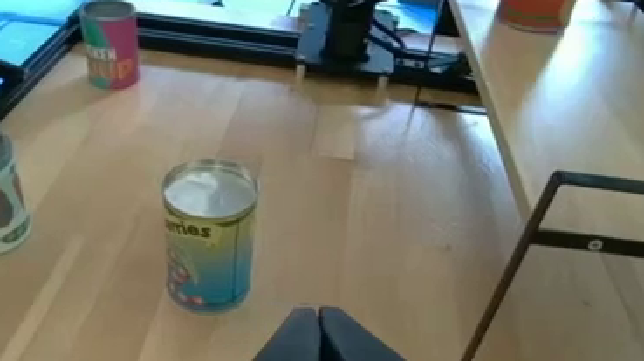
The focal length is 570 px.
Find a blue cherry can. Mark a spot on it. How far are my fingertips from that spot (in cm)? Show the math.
Where the fingertips would meet: at (314, 333), depth ≈ 11.0 cm
Blue cherry can: at (212, 190), depth ≈ 39.7 cm
Ahead = object depth − fingertip depth = 39.7 − 11.0 = 28.7 cm
Right of the fingertips ≈ -4.5 cm
Down from the fingertips ≈ -5.0 cm
Straight-line distance = √(ahead² + right² + down²) = √(28.7² + (-4.5)² + (-5.0)²) = 29.5 cm
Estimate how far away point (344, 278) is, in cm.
47.7
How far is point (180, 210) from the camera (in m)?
0.380
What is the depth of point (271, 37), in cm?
79.8
